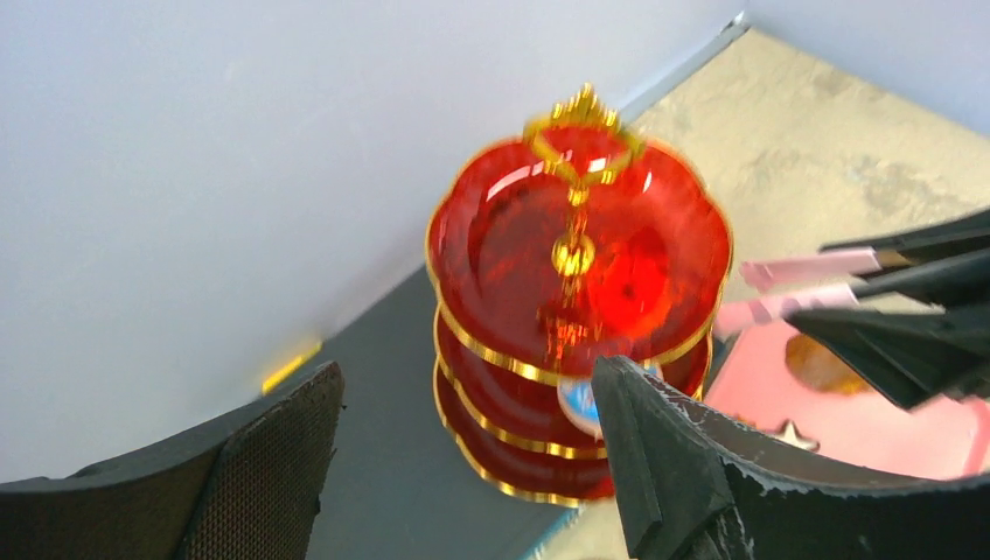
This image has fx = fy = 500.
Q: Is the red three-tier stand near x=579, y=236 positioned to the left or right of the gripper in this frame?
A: right
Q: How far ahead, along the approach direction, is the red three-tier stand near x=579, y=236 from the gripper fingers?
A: 12.5 centimeters
